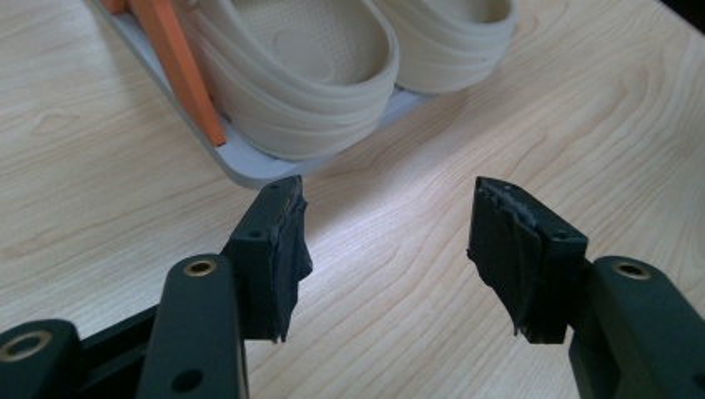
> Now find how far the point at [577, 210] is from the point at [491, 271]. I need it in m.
0.184 meters
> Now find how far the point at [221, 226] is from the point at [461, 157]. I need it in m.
0.153 meters
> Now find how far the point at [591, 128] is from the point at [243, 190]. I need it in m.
0.269 meters
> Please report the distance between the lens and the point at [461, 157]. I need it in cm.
23.6 centimeters
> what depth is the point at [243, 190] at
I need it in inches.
7.4 inches
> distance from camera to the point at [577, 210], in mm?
240 millimeters
